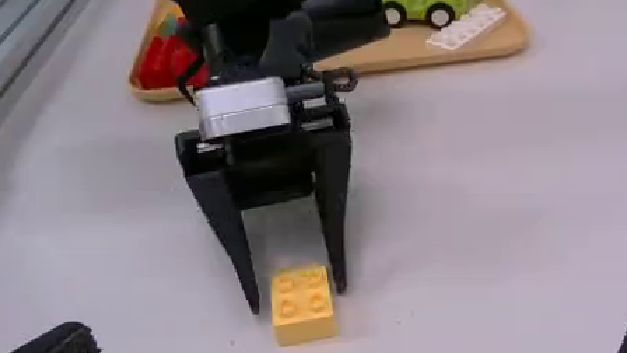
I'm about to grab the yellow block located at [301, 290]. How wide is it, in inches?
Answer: 1.2 in
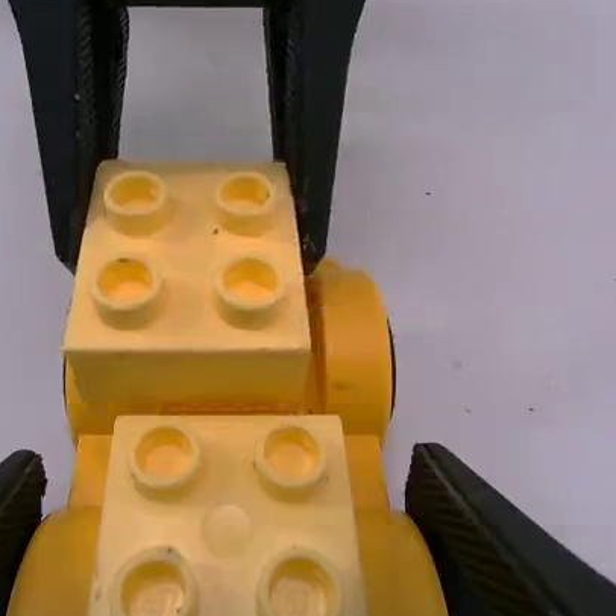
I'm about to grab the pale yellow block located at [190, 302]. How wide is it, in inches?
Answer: 1.3 in
